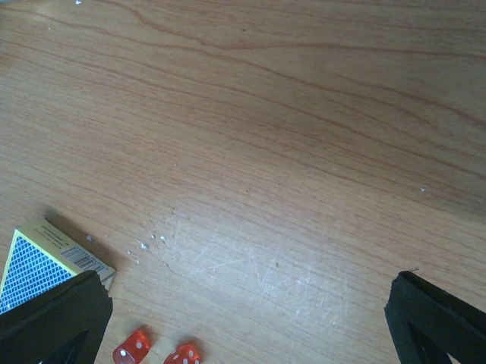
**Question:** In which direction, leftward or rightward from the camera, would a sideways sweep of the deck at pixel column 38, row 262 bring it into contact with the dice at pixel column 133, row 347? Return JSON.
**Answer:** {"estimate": "rightward"}

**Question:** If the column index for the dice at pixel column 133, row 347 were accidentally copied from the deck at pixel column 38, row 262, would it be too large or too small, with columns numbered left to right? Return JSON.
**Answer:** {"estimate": "too small"}

